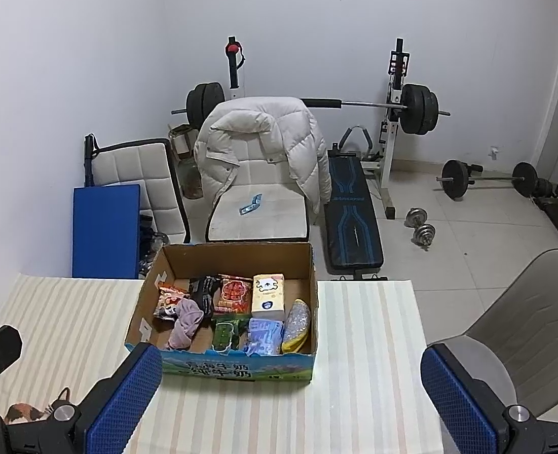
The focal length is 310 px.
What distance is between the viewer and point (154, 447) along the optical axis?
1.375 ft

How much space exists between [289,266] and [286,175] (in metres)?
0.850

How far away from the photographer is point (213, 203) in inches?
59.52

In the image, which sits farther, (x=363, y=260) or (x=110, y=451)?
(x=363, y=260)

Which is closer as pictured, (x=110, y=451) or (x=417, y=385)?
(x=110, y=451)

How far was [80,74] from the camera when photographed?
3.239ft

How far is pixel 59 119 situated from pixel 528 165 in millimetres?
3022

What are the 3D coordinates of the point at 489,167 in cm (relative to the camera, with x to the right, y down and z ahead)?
(174.5, -53.8, 216.1)

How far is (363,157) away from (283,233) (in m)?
1.191

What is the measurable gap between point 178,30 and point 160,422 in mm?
2097

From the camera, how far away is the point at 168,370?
0.518 meters

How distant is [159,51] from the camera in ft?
5.400

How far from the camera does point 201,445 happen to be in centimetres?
42.7

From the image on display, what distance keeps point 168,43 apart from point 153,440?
212.5 centimetres

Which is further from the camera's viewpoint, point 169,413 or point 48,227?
point 48,227

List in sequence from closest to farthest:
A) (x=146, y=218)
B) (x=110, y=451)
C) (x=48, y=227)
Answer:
(x=110, y=451) → (x=48, y=227) → (x=146, y=218)

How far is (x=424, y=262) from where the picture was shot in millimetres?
1596

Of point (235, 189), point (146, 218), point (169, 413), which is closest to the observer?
point (169, 413)

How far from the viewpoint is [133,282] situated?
717 millimetres

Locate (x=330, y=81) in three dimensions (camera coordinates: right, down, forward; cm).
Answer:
(32.6, -96.5, 189.4)

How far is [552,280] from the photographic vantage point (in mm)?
577

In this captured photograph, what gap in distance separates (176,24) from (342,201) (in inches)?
61.90

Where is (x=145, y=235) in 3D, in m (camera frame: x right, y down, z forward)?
(-0.553, 0.027, 1.221)
